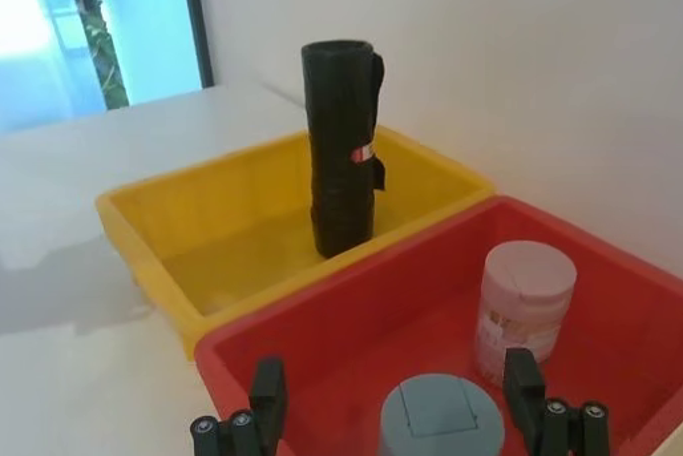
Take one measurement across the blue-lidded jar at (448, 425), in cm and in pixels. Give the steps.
Real size ≈ 4.7 cm
Opposite edges: (380, 423), (504, 428)
Size in pixels = √((504 - 380)² + (428 - 423)²) = 124 px
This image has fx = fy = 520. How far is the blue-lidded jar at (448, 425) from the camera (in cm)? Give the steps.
Distance from the camera = focal length × real size / size in pixels = 520 × 4.7 / 124 = 19.7 cm
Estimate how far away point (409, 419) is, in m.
0.203
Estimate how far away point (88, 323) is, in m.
0.352
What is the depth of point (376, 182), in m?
0.383
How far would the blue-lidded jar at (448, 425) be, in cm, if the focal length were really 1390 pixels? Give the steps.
Distance from the camera = focal length × real size / size in pixels = 1390 × 4.7 / 124 = 52.7 cm
